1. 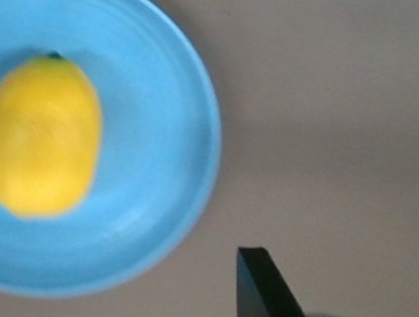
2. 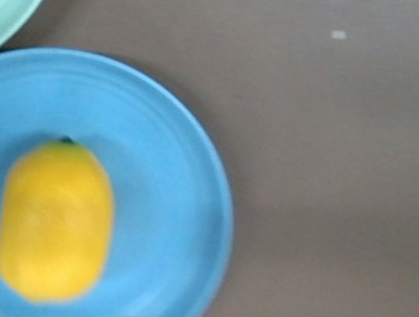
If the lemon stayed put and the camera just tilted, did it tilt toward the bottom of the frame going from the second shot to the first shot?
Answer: Yes
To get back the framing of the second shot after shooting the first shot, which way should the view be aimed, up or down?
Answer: Up
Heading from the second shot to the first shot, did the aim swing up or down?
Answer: Down
